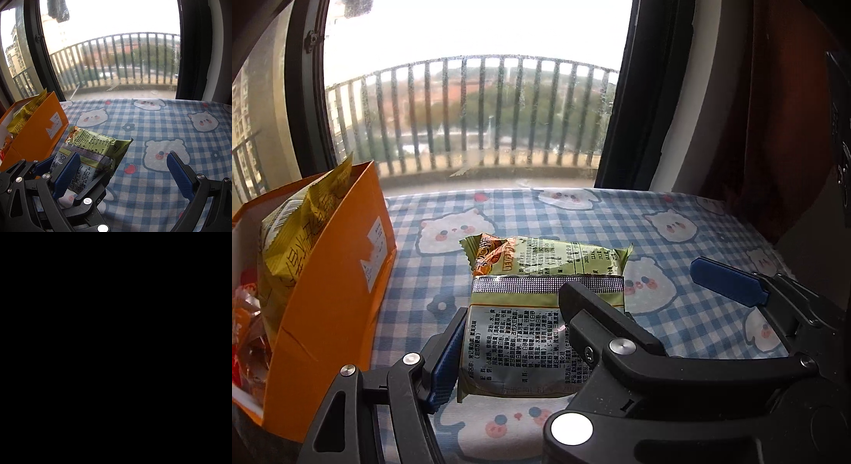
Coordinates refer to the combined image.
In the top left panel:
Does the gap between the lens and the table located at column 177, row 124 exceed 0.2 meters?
Yes.

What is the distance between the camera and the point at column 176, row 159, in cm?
8.3 centimeters.

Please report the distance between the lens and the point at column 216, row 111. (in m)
0.245 meters.

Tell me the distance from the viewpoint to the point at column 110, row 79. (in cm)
55.9 centimeters.

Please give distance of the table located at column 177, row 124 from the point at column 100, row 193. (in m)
0.242 meters.

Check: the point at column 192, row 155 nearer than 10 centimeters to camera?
No.

